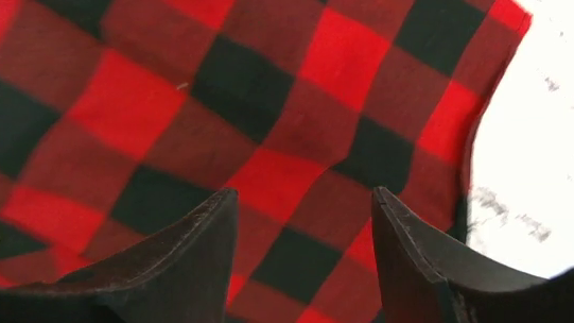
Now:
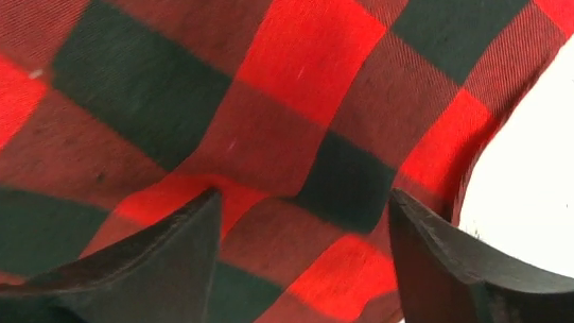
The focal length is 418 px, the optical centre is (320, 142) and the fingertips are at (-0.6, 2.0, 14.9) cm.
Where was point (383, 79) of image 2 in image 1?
[394, 76]
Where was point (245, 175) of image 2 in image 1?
[308, 153]
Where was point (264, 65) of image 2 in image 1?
[314, 72]
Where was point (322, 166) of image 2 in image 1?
[360, 142]
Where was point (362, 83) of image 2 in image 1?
[380, 80]
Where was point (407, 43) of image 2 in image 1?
[406, 51]
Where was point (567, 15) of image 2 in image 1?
[516, 22]
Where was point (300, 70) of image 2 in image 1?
[337, 72]
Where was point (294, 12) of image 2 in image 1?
[329, 36]
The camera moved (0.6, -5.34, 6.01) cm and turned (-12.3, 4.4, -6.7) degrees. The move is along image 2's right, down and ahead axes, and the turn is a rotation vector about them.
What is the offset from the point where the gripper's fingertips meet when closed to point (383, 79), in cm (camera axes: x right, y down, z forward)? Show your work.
Match in image 1: (394, 76)
Lens distortion: small
Corrected for the turn = (394, 76) rotated by (12.3, -4.4, 6.7) degrees = (377, -11)
Disparity in y = -11 − 79 = -90 px
Pixels from centre = -11 − 142 = -153 px
Depth = (focal length × move down − pixels from centre × move ahead) / disparity = (418 × (-5.34) − (-153) × 6.01) / (-90) = (-2232.12 − (-919.53)) / (-90) = -1312.59 / (-90) = 14.6 cm
Right of the camera = (x − centre x) × depth / focal length = (383 − 320) × 14.6 / 418 = 2.2 cm
Down from the camera = (y − centre y) × depth / focal length = (79 − 142) × 14.6 / 418 = -2.2 cm
From the fingertips = (right, down, depth) − fingertips = (2.2, -2.2, 14.6) − (-0.6, 2.0, 14.9) = (2.8, -4.2, -0.3) cm
Would closing now pinch that exact spot? no
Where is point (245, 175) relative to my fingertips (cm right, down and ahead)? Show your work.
Match in image 1: (308, 153)
Lens distortion: small
Corrected for the turn = (308, 153) rotated by (12.3, -4.4, 6.7) degrees = (279, 59)
Disparity in y = 59 − 175 = -116 px
Pixels from centre = 59 − 142 = -83 px
Depth = (focal length × move down − pixels from centre × move ahead) / disparity = (418 × (-5.34) − (-83) × 6.01) / (-116) = (-2232.12 − (-498.83)) / (-116) = -1733.29 / (-116) = 14.9 cm
Right of the camera = (x − centre x) × depth / focal length = (245 − 320) × 14.9 / 418 = -2.7 cm
Down from the camera = (y − centre y) × depth / focal length = (175 − 142) × 14.9 / 418 = 1.2 cm
From the fingertips = (right, down, depth) − fingertips = (-2.7, 1.2, 14.9) − (-0.6, 2.0, 14.9) = (-2.1, -0.8, 0.0) cm
Would closing now pinch that exact spot? maybe
